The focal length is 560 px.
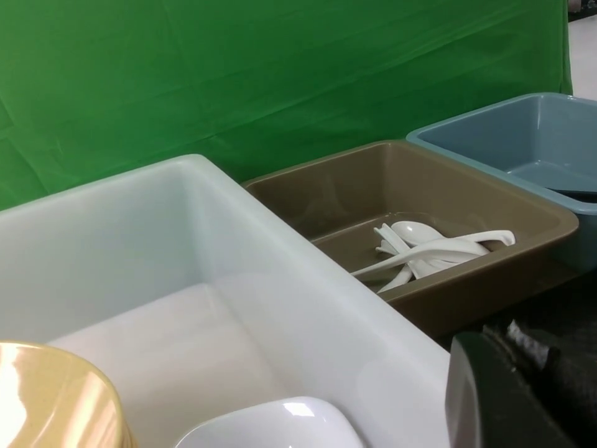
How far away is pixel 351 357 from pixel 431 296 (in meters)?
0.133

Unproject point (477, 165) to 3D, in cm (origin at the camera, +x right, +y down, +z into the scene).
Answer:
(19.1, -6.2, 60.9)

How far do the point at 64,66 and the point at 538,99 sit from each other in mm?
606

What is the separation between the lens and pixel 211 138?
622 millimetres

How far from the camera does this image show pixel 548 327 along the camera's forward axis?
510mm

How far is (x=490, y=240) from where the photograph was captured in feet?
1.792

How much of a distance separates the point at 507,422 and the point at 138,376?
1.597 feet

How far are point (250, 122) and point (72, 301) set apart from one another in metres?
0.272

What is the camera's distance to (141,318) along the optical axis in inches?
23.65

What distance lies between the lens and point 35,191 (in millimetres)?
558

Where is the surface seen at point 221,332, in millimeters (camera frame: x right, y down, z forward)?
(-77, 109, 558)

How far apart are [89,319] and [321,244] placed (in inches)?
11.13

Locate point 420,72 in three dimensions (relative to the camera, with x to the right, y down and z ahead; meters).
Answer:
(0.153, -0.191, 0.715)

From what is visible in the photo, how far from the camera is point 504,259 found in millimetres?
454

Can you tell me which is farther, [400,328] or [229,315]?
[229,315]

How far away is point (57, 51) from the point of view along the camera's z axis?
1.710 feet

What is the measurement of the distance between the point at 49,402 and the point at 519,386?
0.342 metres

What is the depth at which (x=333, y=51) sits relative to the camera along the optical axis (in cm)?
65.0

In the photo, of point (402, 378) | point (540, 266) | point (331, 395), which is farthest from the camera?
point (540, 266)

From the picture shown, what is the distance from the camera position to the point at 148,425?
1.532 feet

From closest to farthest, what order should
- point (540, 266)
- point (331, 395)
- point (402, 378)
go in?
1. point (402, 378)
2. point (331, 395)
3. point (540, 266)

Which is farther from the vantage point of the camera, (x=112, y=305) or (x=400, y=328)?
(x=112, y=305)

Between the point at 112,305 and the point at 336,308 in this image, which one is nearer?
the point at 336,308
